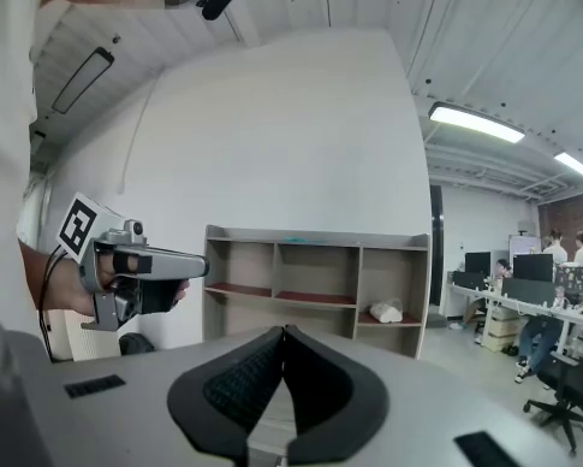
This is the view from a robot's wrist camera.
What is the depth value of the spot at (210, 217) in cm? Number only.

87.3

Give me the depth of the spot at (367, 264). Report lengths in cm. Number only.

72.4

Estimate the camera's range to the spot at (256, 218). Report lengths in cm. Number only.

82.7

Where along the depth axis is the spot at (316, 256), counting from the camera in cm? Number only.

75.9

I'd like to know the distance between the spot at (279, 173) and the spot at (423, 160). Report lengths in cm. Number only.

69.7

